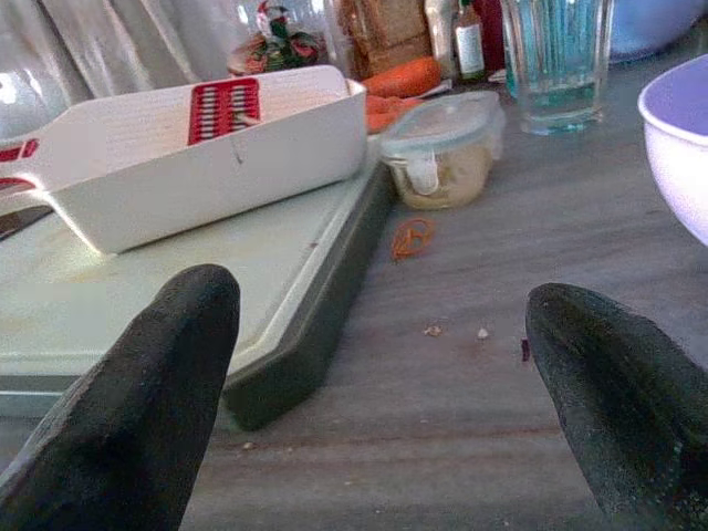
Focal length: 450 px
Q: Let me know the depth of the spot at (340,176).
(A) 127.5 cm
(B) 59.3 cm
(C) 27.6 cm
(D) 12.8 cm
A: (C) 27.6 cm
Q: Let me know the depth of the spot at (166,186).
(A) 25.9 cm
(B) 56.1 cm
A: (A) 25.9 cm
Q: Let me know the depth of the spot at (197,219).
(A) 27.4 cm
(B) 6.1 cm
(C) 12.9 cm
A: (A) 27.4 cm
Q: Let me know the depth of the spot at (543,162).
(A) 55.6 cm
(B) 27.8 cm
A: (B) 27.8 cm
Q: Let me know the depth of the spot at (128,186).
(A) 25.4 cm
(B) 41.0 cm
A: (A) 25.4 cm
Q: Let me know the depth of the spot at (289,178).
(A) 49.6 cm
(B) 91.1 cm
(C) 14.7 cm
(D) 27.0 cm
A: (D) 27.0 cm
